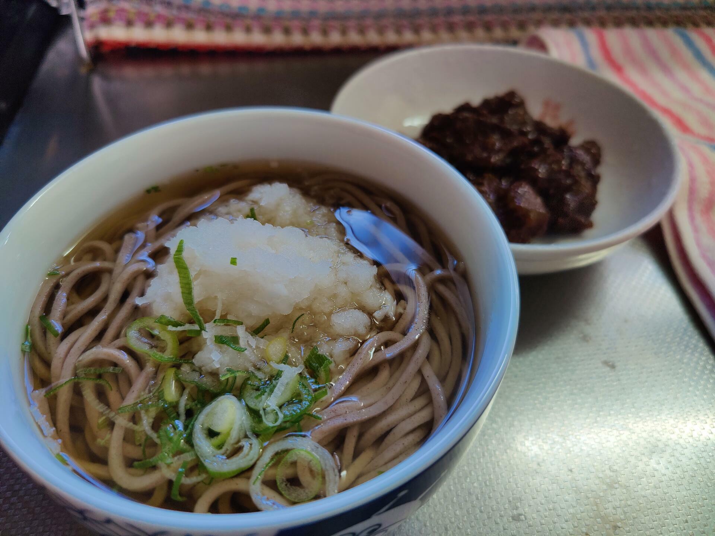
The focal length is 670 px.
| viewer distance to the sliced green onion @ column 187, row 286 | 15.8 centimetres |
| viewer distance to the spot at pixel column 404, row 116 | 28.6 centimetres |
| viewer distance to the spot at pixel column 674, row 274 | 23.8 centimetres |
